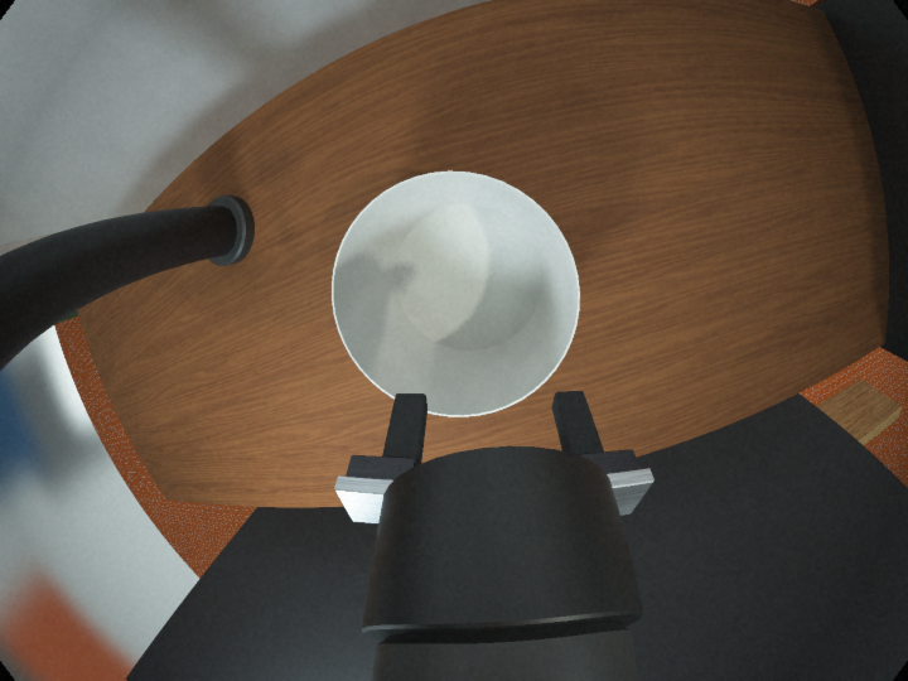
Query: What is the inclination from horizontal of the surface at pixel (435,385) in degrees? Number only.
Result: 86
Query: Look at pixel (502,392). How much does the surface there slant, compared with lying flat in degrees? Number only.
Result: 88
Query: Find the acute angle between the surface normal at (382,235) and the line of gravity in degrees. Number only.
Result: 83
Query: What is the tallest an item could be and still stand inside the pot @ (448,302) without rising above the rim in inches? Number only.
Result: 4
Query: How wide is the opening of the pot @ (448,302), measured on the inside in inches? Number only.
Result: 7
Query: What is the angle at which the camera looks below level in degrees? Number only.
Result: 70
